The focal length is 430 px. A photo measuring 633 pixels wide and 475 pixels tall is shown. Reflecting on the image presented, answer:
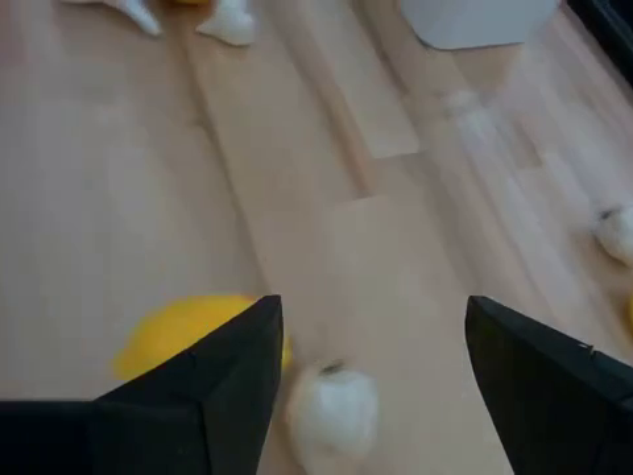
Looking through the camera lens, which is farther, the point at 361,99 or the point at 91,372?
the point at 361,99

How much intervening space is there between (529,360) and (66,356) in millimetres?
196

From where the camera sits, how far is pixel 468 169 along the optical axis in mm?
297

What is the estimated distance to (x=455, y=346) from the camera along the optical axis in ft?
0.78

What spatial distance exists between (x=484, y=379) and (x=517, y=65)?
1.158 feet

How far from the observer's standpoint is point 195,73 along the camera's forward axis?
282mm

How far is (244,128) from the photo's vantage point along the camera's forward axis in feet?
0.89

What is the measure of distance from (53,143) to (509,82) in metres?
0.33

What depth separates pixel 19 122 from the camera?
0.24 m

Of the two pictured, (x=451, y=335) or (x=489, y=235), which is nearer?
(x=451, y=335)

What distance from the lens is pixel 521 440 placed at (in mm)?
78

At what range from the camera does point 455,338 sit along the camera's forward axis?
23.9 cm

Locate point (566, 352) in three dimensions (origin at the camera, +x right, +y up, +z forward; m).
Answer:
(0.043, -0.020, 0.070)

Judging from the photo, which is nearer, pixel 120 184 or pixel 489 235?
pixel 120 184

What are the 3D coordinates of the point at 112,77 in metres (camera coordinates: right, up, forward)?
(-0.124, 0.098, 0.267)

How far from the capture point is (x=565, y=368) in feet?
0.21

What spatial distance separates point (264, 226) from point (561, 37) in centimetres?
35.7

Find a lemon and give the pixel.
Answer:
(183, 337)
